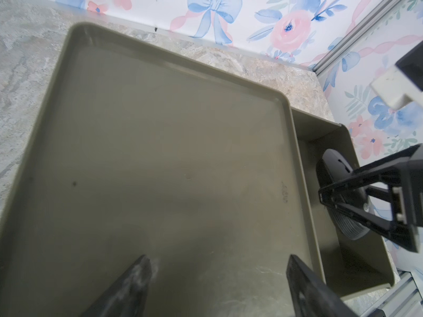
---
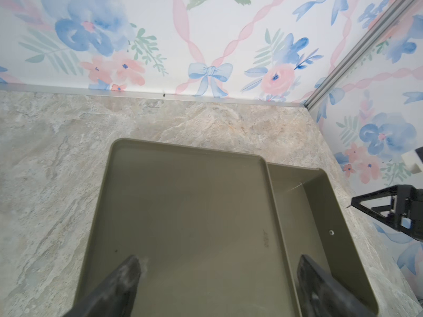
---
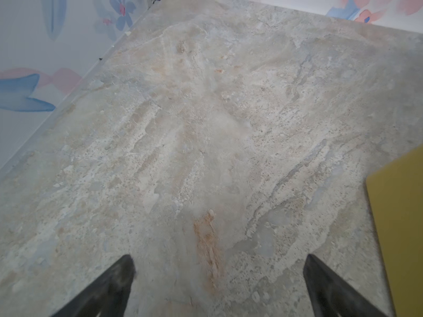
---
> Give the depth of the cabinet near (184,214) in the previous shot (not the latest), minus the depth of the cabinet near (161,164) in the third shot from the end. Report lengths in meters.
0.064
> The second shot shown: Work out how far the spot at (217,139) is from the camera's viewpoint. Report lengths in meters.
0.521
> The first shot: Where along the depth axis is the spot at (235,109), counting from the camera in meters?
0.168
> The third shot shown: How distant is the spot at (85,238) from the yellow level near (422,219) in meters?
0.244
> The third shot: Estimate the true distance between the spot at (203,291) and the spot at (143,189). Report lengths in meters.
0.091
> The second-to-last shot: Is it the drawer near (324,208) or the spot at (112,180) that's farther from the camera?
drawer near (324,208)
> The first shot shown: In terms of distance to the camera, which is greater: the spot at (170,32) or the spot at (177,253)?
spot at (170,32)
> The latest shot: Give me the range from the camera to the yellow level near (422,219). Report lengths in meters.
0.113
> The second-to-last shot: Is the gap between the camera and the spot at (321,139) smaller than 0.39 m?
no
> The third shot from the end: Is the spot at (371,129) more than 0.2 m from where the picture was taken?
yes
